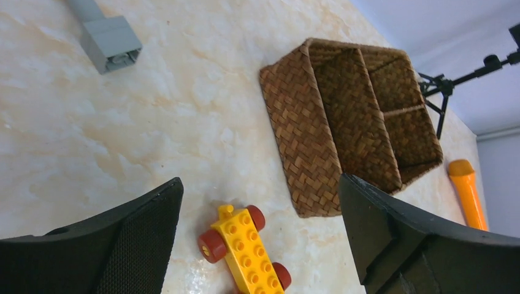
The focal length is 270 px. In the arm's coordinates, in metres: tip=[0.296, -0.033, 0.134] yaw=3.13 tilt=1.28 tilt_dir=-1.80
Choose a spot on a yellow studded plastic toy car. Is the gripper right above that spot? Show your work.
Yellow studded plastic toy car: at (245, 251)
Spot straight below the gripper: (186, 203)
Offset right in the picture ~ 0.047 m
Offset up in the picture ~ -0.040 m
Picture right, in the arm's axes = (cos(yaw), sin(yaw)) = (cos(3.13), sin(3.13)) = (-1.000, 0.012)
Picture up, in the arm's axes = (-sin(yaw), cos(yaw)) = (-0.012, -1.000)
Move = offset right * picture right + offset up * picture up = 0.047 * (-1.000, 0.012) + (-0.040) * (-0.012, -1.000) = (-0.047, 0.041) m
New position = tip + move = (0.296, -0.033) + (-0.047, 0.041) = (0.249, 0.008) m
Distance to move = sqrt((-0.047)**2 + 0.041**2) = 0.062 m
Lined up (within 0.02 m)? 0.062 >= 0.02, so no
